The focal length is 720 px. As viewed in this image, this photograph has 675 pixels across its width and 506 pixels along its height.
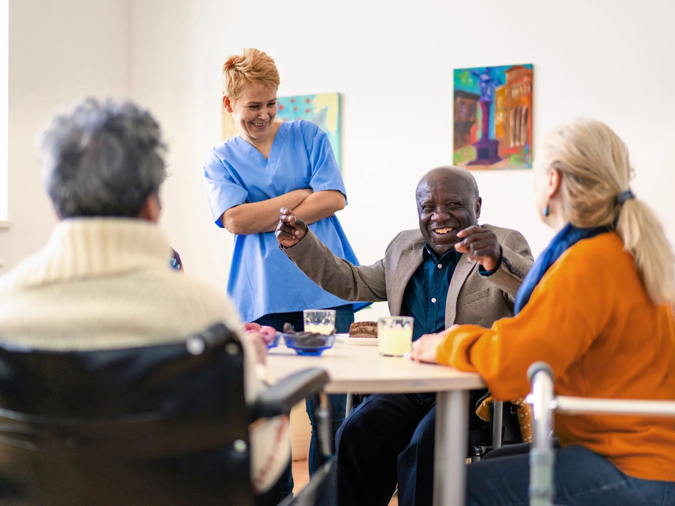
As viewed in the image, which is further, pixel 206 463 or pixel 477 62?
pixel 477 62

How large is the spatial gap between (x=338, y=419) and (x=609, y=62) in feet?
9.41

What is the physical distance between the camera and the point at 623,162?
4.84 feet

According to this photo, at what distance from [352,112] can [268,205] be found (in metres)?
2.33

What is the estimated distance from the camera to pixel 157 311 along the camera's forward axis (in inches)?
36.8

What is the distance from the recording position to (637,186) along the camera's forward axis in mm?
4219

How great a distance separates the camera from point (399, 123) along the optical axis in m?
4.64

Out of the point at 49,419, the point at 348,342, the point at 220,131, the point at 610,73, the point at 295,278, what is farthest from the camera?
the point at 220,131

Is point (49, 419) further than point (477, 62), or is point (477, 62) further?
point (477, 62)

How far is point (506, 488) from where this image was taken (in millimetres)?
1364

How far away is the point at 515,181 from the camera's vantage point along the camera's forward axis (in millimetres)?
4408

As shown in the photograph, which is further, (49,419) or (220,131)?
(220,131)

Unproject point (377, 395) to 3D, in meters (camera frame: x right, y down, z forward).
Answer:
(0.12, 0.42, 2.14)

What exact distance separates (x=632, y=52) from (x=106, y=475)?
4.11 m

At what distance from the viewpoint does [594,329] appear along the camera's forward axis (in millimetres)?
1343

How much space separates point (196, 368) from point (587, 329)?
775 millimetres

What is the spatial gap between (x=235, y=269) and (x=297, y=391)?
177 centimetres

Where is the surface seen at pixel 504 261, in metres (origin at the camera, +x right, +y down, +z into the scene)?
(0.43, 0.02, 1.86)

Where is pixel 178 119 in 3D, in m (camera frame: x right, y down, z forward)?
(-1.15, -0.96, 5.17)

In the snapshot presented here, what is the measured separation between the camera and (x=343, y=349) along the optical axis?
1789mm

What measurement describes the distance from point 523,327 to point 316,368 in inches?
17.0

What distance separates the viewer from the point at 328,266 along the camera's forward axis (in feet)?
7.68

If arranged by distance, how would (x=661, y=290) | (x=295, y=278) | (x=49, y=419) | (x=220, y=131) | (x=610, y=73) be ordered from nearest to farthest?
(x=49, y=419), (x=661, y=290), (x=295, y=278), (x=610, y=73), (x=220, y=131)
